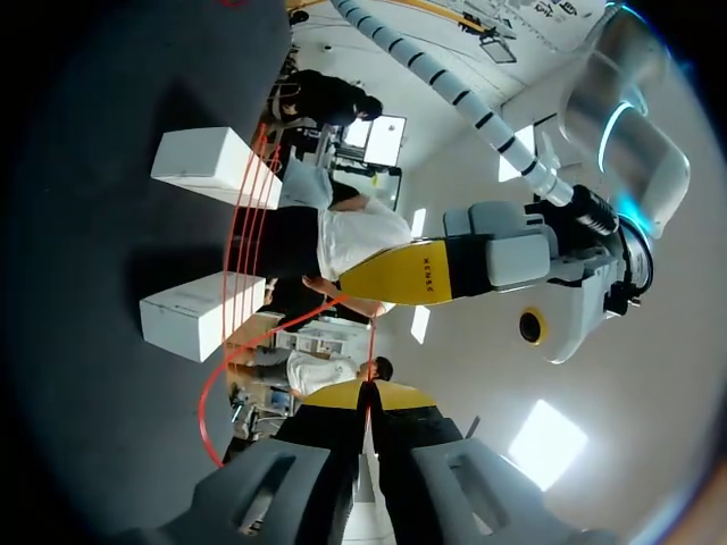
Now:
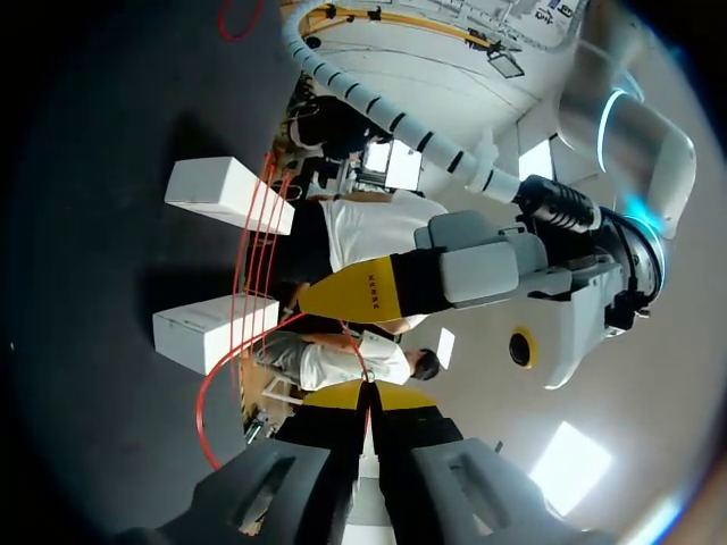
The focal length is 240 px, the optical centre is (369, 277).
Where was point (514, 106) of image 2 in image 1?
[500, 90]
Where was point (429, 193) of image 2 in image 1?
[406, 170]
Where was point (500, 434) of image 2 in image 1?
[476, 411]
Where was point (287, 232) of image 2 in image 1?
[275, 207]
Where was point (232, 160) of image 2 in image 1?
[228, 131]
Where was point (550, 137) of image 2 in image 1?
[535, 123]
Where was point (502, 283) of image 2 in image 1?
[538, 270]
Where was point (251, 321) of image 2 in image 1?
[241, 301]
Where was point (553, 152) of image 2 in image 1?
[537, 138]
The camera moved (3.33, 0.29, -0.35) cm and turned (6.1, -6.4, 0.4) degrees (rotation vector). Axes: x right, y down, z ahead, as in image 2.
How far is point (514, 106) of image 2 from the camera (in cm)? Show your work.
Match in image 1: (500, 90)
Lens distortion: too large to triangulate
Estimated depth ≈ 193.6 cm
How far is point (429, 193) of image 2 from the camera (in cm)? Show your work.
Match in image 1: (406, 170)
Lens distortion: too large to triangulate
Estimated depth ≈ 565.8 cm
